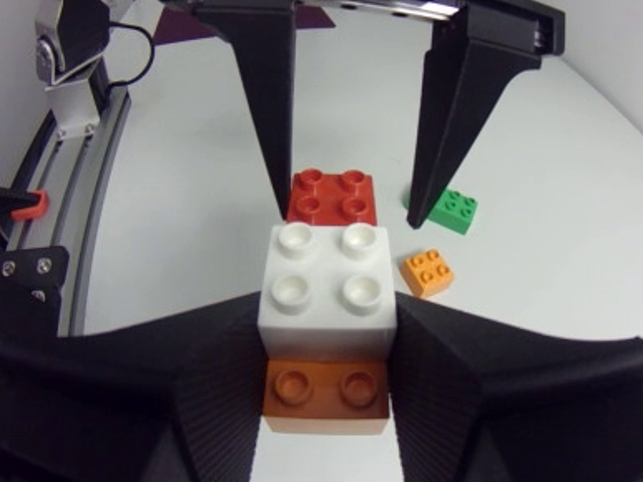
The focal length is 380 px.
Of the small green brick at <456, 210> and the orange brick at <429, 271>, the one in front from the camera's view is the orange brick.
In reality, the orange brick at <429, 271> is 1.4 in wide.
